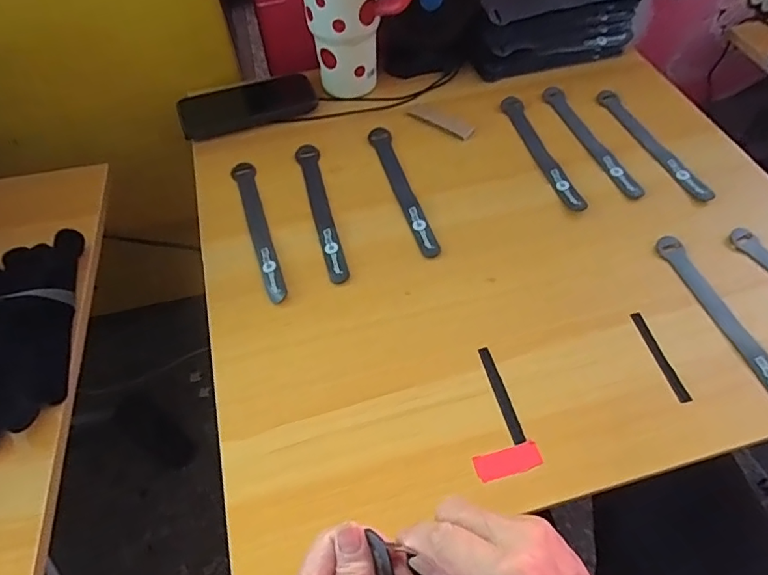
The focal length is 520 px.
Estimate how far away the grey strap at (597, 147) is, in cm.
59.1
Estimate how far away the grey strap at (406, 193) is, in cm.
55.2
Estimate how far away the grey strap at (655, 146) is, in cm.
58.1
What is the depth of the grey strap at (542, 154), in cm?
58.0
